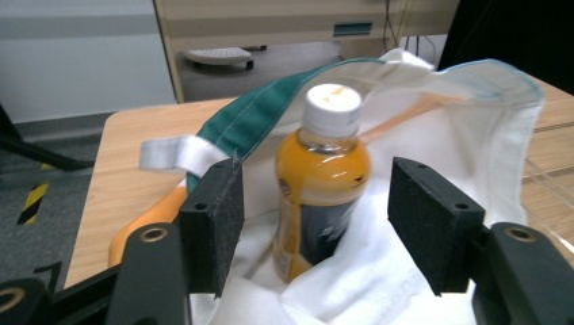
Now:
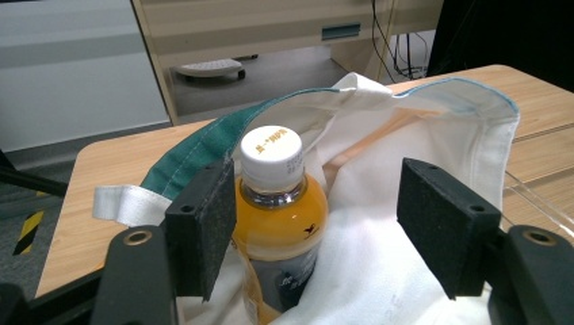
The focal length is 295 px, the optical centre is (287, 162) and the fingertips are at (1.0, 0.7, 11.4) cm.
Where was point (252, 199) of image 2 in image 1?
[310, 148]
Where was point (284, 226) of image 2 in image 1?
[338, 173]
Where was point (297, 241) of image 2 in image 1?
[346, 189]
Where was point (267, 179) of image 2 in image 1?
[329, 127]
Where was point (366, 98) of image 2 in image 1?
[407, 72]
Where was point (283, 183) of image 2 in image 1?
[342, 133]
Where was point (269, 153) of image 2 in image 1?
[334, 104]
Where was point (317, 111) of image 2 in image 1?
[357, 84]
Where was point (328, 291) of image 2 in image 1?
[358, 248]
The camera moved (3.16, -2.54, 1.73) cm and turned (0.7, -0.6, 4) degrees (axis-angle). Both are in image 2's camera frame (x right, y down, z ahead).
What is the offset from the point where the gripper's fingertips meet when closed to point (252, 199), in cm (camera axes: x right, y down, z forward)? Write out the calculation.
Same point in image 1: (310, 148)
Lens distortion: small
Without the rotation = (310, 148) rotated by (-0.7, 0.6, -4) degrees = (312, 150)
Disparity in x = 312 - 252 = 60 px
Pixels from centre = 312 - 287 = 25 px
Depth = (focal length · move right - pixels from centre · move ahead) / disparity = (295 · 3.16 - 25 · 1.73) / 60 = (932.2 - 43.25) / 60 = 888.95 / 60 = 14.8 cm
Right of the camera = (x - centre x) · depth / focal length = (252 - 287) · 14.8 / 295 = -1.8 cm
Down from the camera = (y - centre y) · depth / focal length = (199 - 162) · 14.8 / 295 = 1.9 cm
Offset = (right, down, depth) - fingertips = (-1.8, 1.9, 14.8) - (1.0, 0.7, 11.4) = (-2.8, 1.2, 3.4) cm
Between the fingers? no
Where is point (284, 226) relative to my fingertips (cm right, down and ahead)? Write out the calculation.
Same point in image 1: (338, 173)
Lens distortion: small
Without the rotation = (338, 173) rotated by (-0.7, 0.6, -4) degrees = (342, 173)
Disparity in x = 342 - 284 = 58 px
Pixels from centre = 342 - 287 = 55 px
Depth = (focal length · move right - pixels from centre · move ahead) / disparity = (295 · 3.16 - 55 · 1.73) / 58 = (932.2 - 95.15) / 58 = 837.05 / 58 = 14.4 cm
Right of the camera = (x - centre x) · depth / focal length = (284 - 287) · 14.4 / 295 = -0.1 cm
Down from the camera = (y - centre y) · depth / focal length = (226 - 162) · 14.4 / 295 = 3.1 cm
Offset = (right, down, depth) - fingertips = (-0.1, 3.1, 14.4) - (1.0, 0.7, 11.4) = (-1.1, 2.4, 3.0) cm
Between the fingers? no
